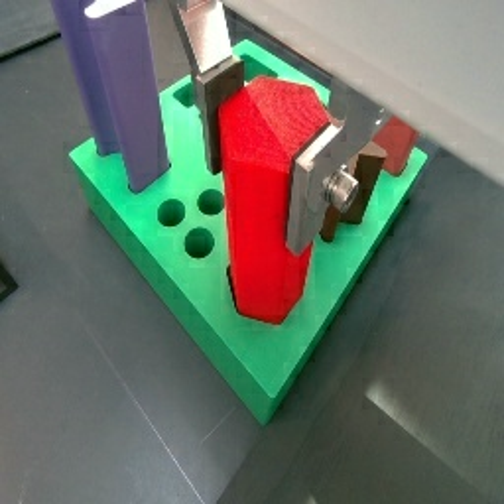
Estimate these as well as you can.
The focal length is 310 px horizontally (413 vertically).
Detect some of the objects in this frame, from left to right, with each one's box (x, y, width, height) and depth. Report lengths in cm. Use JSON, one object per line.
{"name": "purple block", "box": [51, 0, 69, 156], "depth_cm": 21.3}
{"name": "green board with holes", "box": [71, 41, 356, 382], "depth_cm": 22.8}
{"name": "purple block", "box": [87, 0, 82, 193], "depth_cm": 18.1}
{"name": "dark red block", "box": [219, 77, 110, 246], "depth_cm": 12.9}
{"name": "brown block", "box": [321, 142, 65, 100], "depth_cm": 20.4}
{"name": "dark red block", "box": [372, 116, 47, 59], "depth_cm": 24.9}

